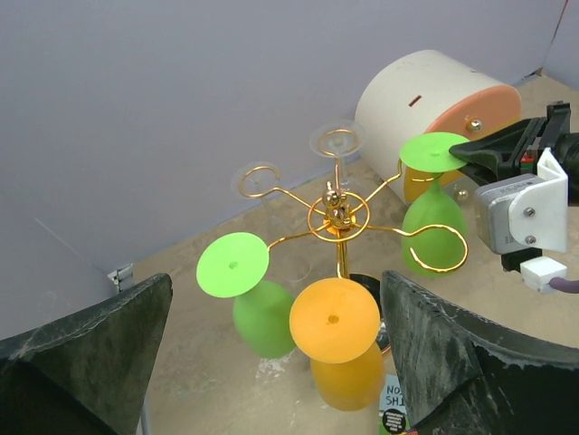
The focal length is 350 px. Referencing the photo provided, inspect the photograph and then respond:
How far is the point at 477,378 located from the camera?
2.85 inches

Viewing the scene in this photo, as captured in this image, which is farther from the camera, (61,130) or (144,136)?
(144,136)

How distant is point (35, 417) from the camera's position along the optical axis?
0.07m

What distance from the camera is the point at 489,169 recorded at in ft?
1.03

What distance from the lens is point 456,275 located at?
2.003 feet

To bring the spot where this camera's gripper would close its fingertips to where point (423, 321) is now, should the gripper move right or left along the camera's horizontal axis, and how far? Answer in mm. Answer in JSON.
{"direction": "right", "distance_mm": 46}

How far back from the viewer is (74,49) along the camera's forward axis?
1.615ft

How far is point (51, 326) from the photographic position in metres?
0.09

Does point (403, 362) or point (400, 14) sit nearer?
point (403, 362)

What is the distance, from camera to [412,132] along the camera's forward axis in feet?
1.75

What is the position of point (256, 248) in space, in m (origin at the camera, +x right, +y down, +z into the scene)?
(-0.038, 0.028, 0.354)

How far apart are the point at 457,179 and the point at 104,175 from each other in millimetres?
631

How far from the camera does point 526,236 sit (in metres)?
0.22

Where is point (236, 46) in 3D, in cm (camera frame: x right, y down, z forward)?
(-9.5, -28.6, 57.7)

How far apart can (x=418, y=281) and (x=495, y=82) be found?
0.34m

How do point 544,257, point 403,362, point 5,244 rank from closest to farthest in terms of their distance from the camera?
point 403,362, point 544,257, point 5,244

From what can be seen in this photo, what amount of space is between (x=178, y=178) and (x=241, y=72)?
0.24 metres

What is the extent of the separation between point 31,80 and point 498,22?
886mm

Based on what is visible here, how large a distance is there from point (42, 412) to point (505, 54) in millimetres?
1029

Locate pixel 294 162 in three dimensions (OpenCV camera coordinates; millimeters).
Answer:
(1, -129, 788)

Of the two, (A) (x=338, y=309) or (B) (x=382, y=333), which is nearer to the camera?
(A) (x=338, y=309)

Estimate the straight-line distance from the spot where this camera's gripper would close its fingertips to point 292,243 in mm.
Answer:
578

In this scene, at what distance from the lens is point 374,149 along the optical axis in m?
0.63

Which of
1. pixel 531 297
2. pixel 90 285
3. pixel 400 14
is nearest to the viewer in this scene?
pixel 531 297

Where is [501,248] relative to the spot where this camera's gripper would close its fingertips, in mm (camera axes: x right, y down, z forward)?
(141, -7, 75)

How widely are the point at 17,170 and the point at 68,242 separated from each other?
176 mm

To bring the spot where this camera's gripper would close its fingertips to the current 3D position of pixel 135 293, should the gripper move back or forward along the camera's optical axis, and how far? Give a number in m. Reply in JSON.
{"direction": "back", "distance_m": 0.032}
